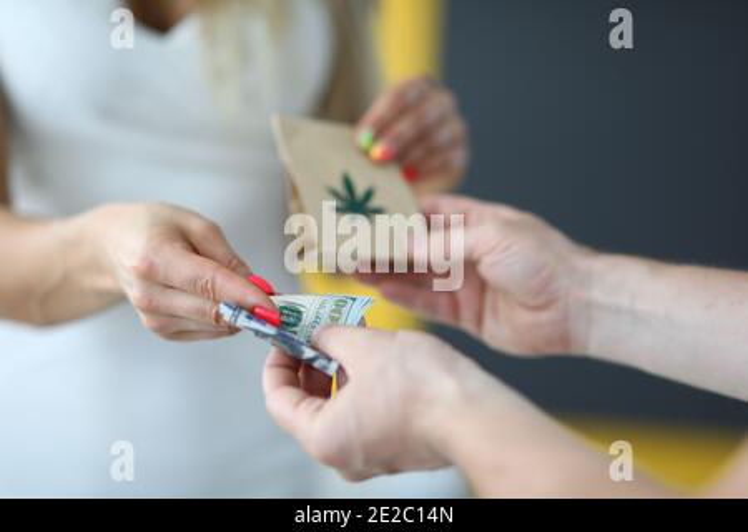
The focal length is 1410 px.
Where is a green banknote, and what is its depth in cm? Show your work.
Pixel: (319, 313)
Edges: (281, 316), (371, 305)
Size in pixels = sqrt((371 - 281)**2 + (316 - 305)**2) = 91 px
True size ~ 6.2 cm
Depth = focal length * true size / size in pixels = 1410 * 6.2 / 91 = 96.1 cm
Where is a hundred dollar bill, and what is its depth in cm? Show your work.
Pixel: (278, 338)
Edges: (218, 306), (336, 369)
Size in pixels = sqrt((336 - 218)**2 + (369 - 306)**2) = 134 px
True size ~ 9.0 cm
Depth = focal length * true size / size in pixels = 1410 * 9.0 / 134 = 94.7 cm
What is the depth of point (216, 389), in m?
1.30
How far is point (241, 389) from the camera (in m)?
1.31
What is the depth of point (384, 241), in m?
1.21
